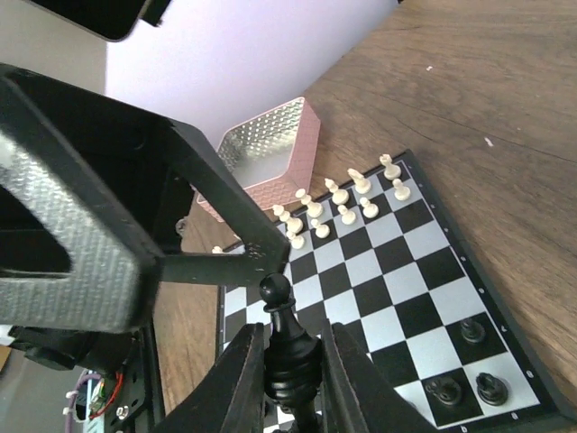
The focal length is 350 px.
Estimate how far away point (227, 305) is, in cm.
41.8
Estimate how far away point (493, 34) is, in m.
0.457
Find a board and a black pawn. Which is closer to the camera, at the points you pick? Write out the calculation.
Board: at (398, 275), depth ≈ 31.5 cm
Black pawn: at (491, 390), depth ≈ 22.4 cm
Depths: 22.4 < 31.5
Closer: black pawn
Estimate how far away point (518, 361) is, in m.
0.229
